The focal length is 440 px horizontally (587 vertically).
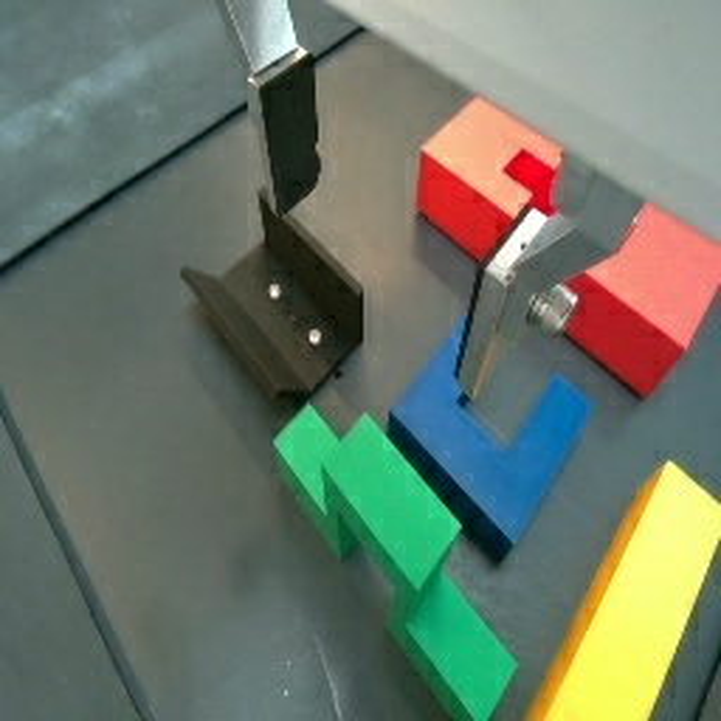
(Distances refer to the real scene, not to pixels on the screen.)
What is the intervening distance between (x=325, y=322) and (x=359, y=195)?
0.127 meters

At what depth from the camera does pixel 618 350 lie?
1.072 feet

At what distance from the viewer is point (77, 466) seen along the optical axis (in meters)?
0.313

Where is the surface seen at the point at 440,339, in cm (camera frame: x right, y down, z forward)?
(7.2, -1.3, 36.0)

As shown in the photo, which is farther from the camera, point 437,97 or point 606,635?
point 437,97

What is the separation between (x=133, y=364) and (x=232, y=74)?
0.913 ft

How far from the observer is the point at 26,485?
297 mm

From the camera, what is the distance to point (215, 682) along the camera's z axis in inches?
10.06

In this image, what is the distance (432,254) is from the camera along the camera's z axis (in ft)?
1.311

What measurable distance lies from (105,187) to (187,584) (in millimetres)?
307

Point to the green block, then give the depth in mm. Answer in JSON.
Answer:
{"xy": [378, 516], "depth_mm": 195}

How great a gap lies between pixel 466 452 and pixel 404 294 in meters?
0.133

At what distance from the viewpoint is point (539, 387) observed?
0.340 metres

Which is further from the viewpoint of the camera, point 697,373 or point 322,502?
point 697,373

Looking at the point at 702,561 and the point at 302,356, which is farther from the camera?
the point at 302,356

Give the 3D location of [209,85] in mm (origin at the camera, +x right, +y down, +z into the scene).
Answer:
(-155, -223, 472)

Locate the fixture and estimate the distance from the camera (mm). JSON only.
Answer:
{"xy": [280, 311], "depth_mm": 364}

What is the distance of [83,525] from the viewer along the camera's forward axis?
0.968 ft

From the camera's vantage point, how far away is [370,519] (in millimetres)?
195
